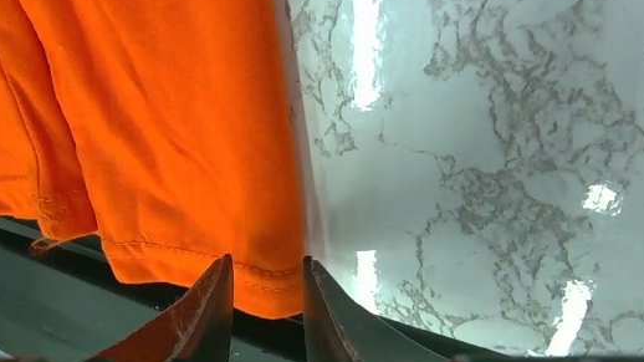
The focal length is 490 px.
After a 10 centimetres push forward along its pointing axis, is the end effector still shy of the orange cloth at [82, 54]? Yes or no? no
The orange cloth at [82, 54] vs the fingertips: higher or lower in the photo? higher
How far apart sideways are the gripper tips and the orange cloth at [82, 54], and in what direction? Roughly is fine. 6 centimetres to the left
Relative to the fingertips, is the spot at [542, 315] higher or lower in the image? lower
